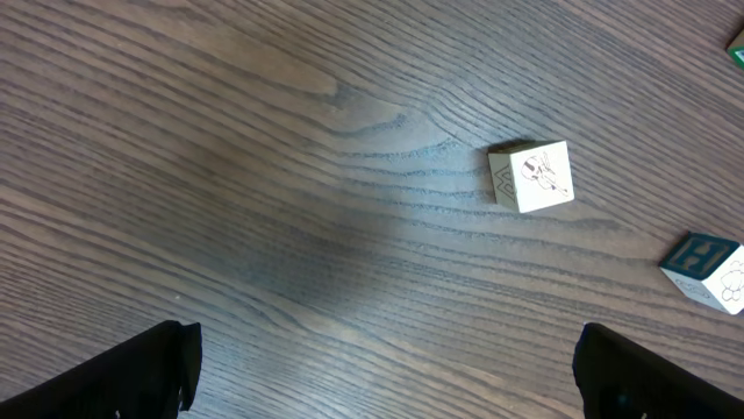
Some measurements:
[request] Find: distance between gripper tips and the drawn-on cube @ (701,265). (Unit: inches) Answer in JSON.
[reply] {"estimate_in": 8.8}
